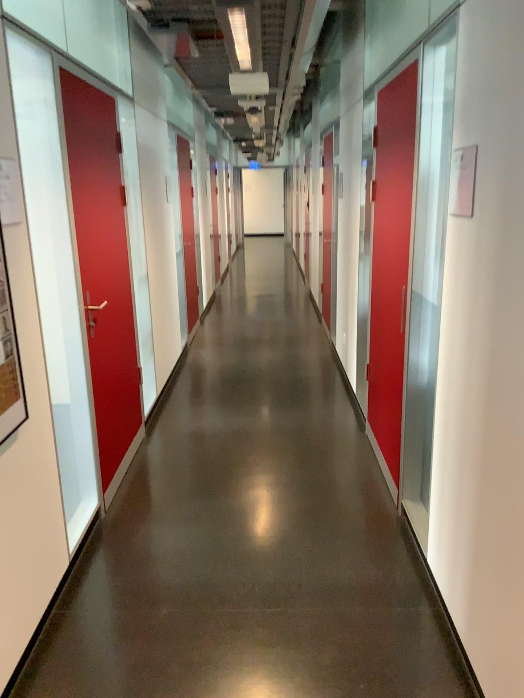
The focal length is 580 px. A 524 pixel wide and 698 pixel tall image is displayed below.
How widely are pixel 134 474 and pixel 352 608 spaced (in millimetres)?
1606

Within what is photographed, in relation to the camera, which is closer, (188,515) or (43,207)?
(43,207)

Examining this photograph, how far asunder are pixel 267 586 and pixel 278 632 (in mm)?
279

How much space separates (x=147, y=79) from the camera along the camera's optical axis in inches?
164

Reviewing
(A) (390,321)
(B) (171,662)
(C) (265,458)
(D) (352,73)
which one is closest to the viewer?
(B) (171,662)

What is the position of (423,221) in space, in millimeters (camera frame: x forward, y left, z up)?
(2625, -735, 546)

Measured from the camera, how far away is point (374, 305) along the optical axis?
321 cm

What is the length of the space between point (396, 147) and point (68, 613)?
2.53m

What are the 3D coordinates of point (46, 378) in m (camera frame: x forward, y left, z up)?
(2.21, 0.82, -0.14)

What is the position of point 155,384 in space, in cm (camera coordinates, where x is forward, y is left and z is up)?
(443, 80, -33)

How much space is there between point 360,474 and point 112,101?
8.26 ft

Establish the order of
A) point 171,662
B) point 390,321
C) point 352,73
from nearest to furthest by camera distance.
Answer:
point 171,662, point 390,321, point 352,73

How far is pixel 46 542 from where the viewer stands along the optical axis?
2199 millimetres

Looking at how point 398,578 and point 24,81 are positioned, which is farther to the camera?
point 398,578

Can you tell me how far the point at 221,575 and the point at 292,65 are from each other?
341cm

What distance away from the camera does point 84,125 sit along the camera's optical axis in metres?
2.84

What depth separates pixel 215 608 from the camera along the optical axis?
2.28 m

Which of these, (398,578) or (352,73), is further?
(352,73)

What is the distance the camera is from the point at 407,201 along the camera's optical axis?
274cm

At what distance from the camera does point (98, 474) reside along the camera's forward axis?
9.58ft

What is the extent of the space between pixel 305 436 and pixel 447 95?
7.46 feet

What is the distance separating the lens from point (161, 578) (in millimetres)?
2457

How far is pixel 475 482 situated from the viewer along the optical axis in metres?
1.79
